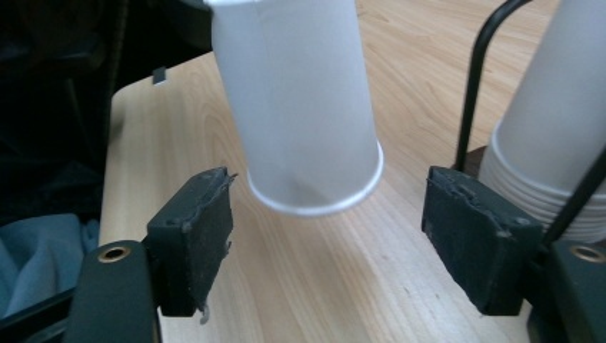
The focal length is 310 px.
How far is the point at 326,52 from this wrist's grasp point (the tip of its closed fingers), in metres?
0.053

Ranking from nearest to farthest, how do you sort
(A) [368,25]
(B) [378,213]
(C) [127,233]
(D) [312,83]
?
(D) [312,83]
(B) [378,213]
(C) [127,233]
(A) [368,25]

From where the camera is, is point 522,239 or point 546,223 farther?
point 546,223

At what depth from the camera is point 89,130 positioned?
384 mm

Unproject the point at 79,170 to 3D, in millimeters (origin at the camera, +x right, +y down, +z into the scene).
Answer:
(-268, 0, 371)

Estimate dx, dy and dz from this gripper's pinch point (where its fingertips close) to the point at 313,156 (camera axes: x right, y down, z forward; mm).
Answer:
(-4, -13, 26)

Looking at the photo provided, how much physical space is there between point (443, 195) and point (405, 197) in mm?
153

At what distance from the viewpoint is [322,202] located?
0.495 ft

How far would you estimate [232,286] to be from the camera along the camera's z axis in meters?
0.219

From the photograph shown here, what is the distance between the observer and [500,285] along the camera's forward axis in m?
0.070

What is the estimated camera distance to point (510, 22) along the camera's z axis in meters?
0.368

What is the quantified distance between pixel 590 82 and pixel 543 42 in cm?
2.9

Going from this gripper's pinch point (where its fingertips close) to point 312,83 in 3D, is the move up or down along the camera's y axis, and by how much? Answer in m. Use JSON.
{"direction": "up", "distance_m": 0.041}

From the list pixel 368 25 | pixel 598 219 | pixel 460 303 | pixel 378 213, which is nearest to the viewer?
pixel 598 219

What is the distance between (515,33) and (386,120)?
20.0 cm

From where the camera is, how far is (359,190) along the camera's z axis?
15.3cm

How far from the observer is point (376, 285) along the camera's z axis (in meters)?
0.198

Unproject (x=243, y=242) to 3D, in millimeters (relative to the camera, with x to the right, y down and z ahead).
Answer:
(-45, 55, 241)

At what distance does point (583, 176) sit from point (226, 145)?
0.281 m

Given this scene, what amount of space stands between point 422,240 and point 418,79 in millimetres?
193

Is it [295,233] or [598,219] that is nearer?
[598,219]

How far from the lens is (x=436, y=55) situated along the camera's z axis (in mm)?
354

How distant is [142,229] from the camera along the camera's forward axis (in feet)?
0.895

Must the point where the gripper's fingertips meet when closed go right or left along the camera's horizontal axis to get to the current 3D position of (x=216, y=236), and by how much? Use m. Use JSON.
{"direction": "left", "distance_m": 0.032}

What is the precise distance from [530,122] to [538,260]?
10.8 cm

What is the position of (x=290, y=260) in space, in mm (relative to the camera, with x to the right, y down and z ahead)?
(-8, 64, 223)
